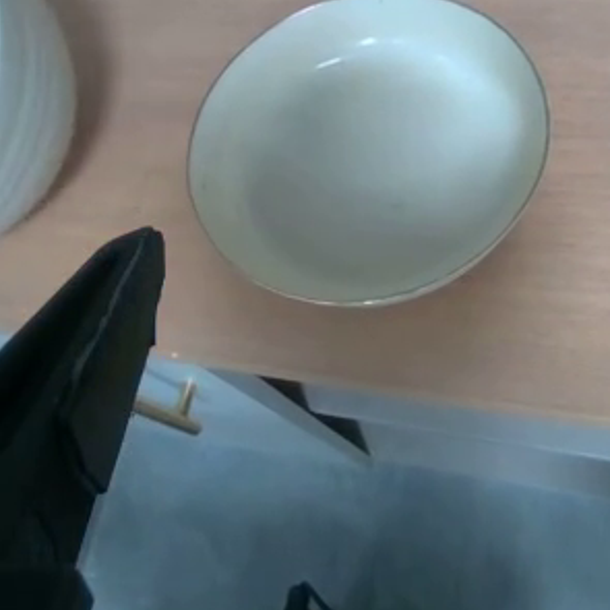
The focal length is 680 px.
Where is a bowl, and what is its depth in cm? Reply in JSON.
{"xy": [373, 127], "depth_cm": 29.4}
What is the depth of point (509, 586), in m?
0.920
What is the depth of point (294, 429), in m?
0.647
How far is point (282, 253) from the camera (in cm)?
26.9
